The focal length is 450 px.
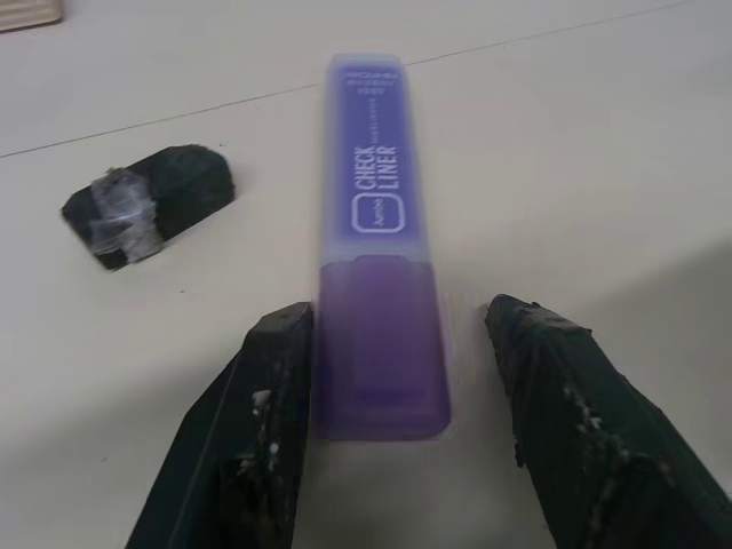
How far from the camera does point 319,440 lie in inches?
3.58

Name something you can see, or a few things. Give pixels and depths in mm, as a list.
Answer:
- lilac-purple highlighter (378, 228): 105 mm
- small black stub (150, 204): 108 mm

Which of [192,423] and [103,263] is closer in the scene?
[192,423]

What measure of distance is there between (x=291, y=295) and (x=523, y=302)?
0.056 m

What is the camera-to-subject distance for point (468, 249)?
0.393 ft

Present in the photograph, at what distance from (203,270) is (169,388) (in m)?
0.032

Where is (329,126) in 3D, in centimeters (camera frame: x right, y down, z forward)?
(-1.0, -4.3, 12.8)

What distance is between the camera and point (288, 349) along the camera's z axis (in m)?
0.082

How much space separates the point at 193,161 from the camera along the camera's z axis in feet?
0.383

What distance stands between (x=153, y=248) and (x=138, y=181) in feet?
0.057

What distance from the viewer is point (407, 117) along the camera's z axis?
129 mm

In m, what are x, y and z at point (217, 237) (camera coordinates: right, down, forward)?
(-0.040, -0.010, 0.121)

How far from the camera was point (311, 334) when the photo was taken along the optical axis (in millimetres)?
101

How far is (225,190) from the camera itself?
123 mm

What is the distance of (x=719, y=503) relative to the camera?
0.055 m

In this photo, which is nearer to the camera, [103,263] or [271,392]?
[271,392]

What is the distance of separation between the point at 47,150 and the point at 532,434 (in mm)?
155

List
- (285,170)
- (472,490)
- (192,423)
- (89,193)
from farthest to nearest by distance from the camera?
1. (285,170)
2. (89,193)
3. (472,490)
4. (192,423)
